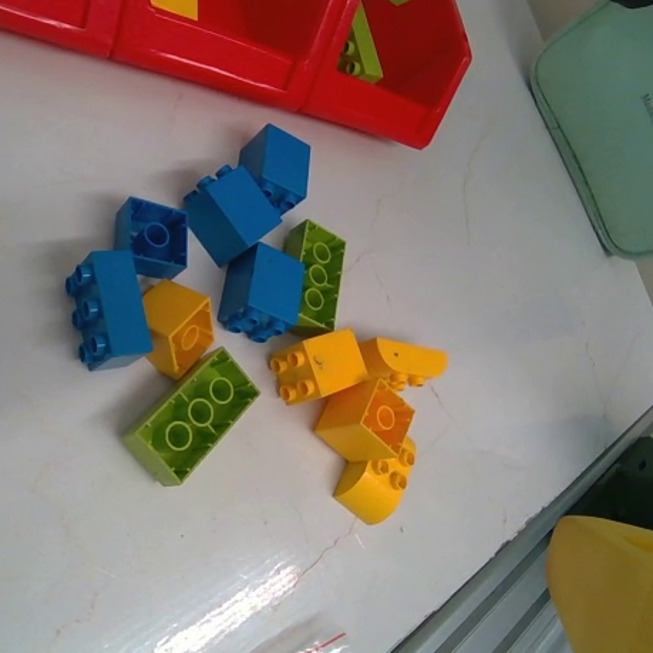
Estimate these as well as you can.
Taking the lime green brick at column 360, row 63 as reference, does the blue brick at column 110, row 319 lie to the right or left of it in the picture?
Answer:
Left
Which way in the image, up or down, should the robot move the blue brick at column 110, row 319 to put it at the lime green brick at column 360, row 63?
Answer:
Up
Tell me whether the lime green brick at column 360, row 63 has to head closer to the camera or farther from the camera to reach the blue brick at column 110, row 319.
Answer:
Closer
